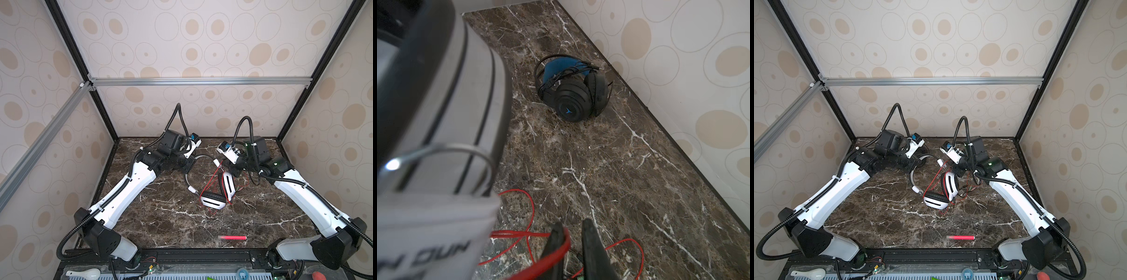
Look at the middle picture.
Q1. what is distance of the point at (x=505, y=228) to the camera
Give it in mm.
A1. The camera is 320 mm from the point at (x=505, y=228).

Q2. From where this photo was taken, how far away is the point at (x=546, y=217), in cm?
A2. About 33.8 cm from the camera.

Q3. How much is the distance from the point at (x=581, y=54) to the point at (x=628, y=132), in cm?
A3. About 30.1 cm, straight-line.

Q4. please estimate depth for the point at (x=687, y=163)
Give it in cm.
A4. Depth: 44.2 cm.

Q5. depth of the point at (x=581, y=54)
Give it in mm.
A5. I'd estimate 541 mm.

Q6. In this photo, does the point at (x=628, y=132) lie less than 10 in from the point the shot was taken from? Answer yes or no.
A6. no

